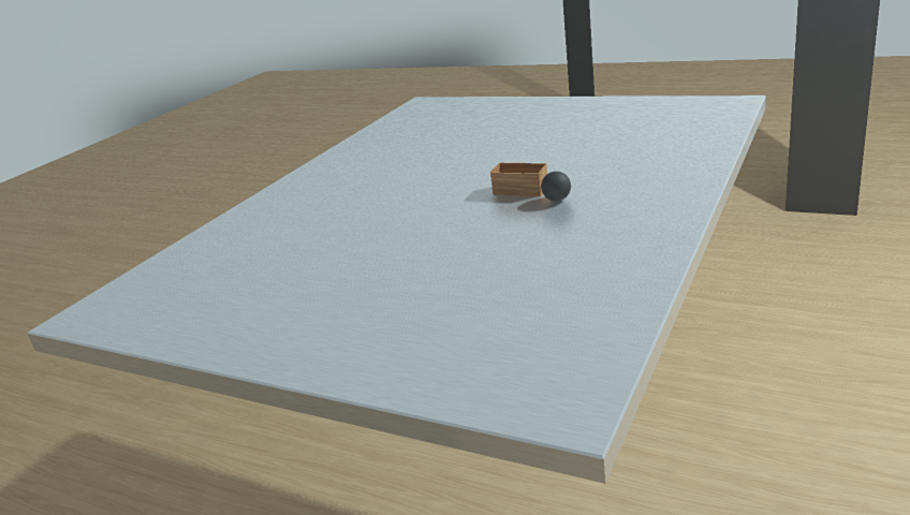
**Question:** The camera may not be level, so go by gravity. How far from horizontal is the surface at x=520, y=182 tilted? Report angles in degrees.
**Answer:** 90°

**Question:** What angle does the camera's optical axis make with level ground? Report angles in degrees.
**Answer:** 26°

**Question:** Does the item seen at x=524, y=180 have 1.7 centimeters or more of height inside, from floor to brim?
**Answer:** yes

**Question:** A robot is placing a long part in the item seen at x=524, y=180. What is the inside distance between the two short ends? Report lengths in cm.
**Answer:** 7.3 centimeters

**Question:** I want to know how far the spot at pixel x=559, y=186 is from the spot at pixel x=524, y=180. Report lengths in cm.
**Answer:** 6.7 centimeters

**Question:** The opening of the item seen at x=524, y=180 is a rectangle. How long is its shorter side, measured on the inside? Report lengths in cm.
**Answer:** 3.9 centimeters

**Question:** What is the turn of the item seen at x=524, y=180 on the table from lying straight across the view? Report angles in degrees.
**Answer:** 24°

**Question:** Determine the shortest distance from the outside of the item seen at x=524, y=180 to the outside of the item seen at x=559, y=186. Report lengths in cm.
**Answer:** 0.9 centimeters

